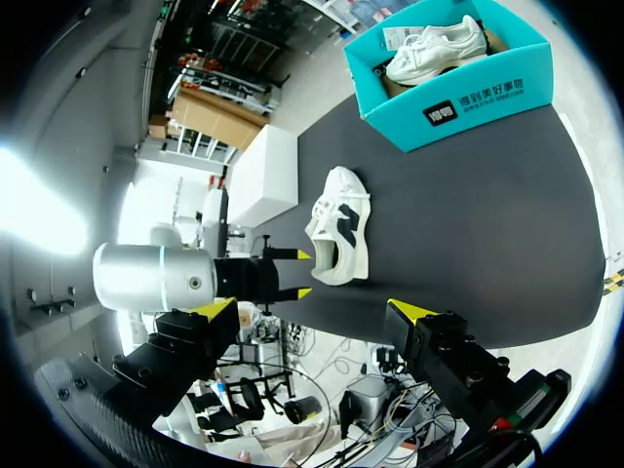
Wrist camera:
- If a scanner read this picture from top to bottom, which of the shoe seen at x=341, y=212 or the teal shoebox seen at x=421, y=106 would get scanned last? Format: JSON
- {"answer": "the shoe"}
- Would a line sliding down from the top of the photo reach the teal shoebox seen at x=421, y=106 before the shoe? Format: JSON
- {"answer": "yes"}
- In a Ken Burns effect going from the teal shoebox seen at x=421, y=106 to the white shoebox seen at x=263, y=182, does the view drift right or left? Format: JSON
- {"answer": "left"}
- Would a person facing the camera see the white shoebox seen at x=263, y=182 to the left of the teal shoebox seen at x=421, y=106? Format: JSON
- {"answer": "no"}
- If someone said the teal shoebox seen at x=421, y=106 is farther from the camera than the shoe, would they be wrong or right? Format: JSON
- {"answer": "wrong"}
